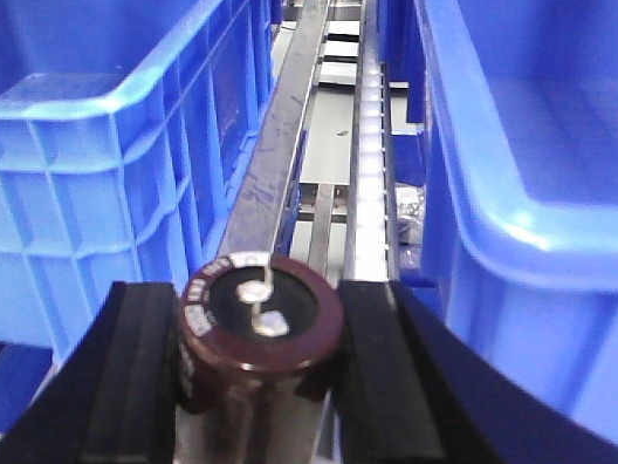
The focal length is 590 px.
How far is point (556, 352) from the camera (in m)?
0.185
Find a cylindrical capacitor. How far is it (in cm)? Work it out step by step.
Position in the image: (261, 320)
Endpoints: (181, 358), (332, 361)
Size in pixels = √((332 - 181)² + (361 - 358)²) = 151 px
Physical size ≈ 2.3 cm
Depth = focal length · physical size / size in pixels = 590 · 2.3 / 151 = 9.0 cm
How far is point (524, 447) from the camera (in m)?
0.066
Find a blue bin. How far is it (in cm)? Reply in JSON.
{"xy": [76, 82], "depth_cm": 65.8}
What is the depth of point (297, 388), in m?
0.088
